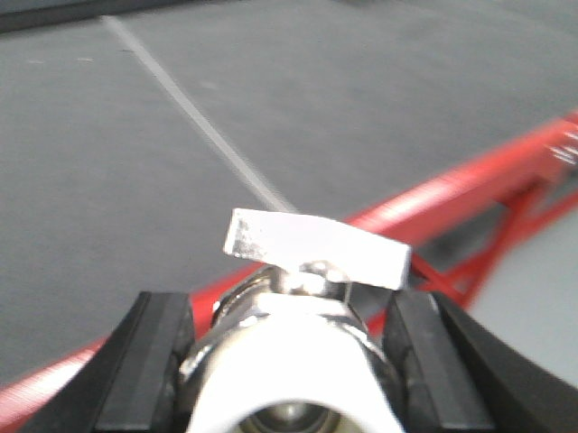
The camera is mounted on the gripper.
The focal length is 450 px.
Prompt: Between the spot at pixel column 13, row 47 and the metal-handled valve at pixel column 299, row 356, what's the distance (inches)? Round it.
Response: 45 inches

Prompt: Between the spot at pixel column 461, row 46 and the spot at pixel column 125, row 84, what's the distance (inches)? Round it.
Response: 26 inches

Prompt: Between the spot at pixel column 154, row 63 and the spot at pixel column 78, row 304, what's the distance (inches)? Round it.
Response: 24 inches

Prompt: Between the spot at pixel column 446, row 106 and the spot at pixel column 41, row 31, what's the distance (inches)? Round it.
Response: 36 inches

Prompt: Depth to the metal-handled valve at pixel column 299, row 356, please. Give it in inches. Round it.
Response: 3 inches

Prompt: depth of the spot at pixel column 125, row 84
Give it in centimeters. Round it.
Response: 90 centimeters

